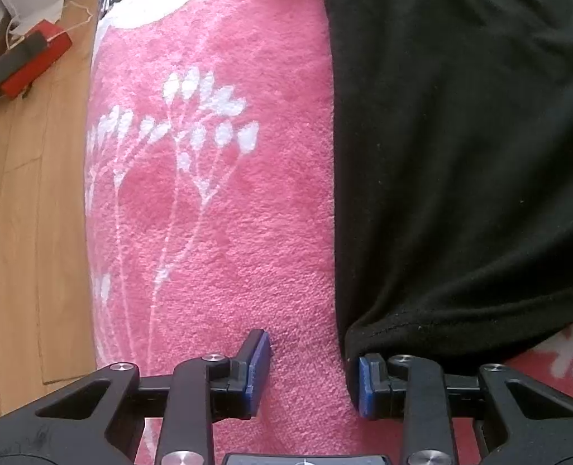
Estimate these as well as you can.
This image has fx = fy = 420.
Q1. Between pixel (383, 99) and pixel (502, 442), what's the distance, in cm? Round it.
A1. Around 17cm.

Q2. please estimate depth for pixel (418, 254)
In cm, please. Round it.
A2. Roughly 17cm.

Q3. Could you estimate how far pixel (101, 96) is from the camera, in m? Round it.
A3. The depth is 0.25m.

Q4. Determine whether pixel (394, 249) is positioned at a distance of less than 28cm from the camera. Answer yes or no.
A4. yes

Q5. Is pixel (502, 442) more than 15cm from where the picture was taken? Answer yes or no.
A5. no

